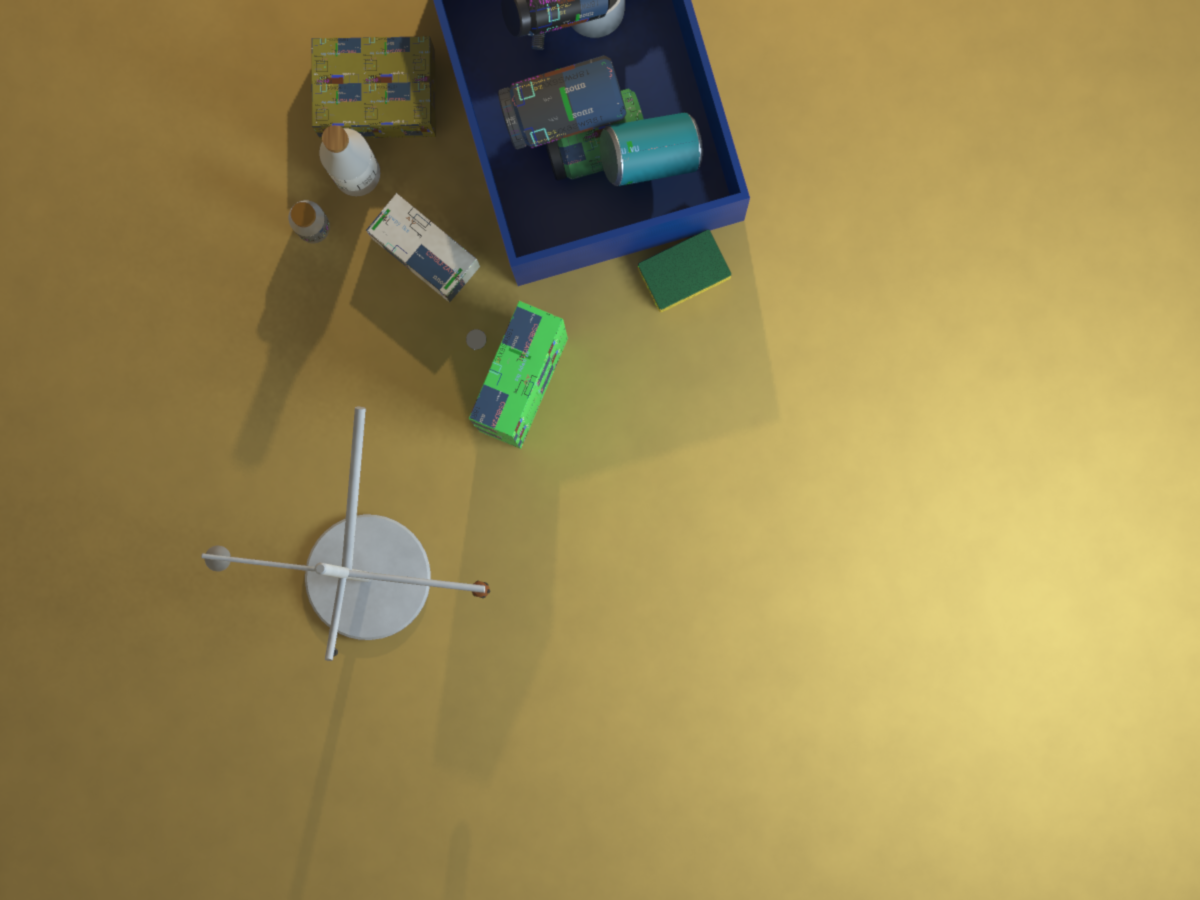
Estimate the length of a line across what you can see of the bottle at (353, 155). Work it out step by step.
Real size ≈ 5.7 cm
Edges: (329, 172), (368, 146)
Size in the image = √((368 - 329)² + (172 - 146)²) = 47 px
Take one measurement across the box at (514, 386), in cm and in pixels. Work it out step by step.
Real size ≈ 16.1 cm
Edges: (493, 437), (546, 312)
Size in the image = √((546 - 493)² + (437 - 312)²) = 136 px
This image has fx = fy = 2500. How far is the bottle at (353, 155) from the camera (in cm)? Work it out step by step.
Depth = focal length × real size / size in the image = 2500 × 5.7 / 47 = 303.2 cm
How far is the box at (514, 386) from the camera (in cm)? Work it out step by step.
Depth = focal length × real size / size in the image = 2500 × 16.1 / 136 = 296.0 cm
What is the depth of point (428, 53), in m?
3.118
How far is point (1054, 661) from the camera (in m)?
3.131
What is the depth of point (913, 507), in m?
3.147
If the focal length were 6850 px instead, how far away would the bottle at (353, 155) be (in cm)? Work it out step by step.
Depth = focal length × real size / size in the image = 6850 × 5.7 / 47 = 830.7 cm
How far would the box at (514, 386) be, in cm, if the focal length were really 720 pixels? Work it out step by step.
Depth = focal length × real size / size in the image = 720 × 16.1 / 136 = 85.2 cm
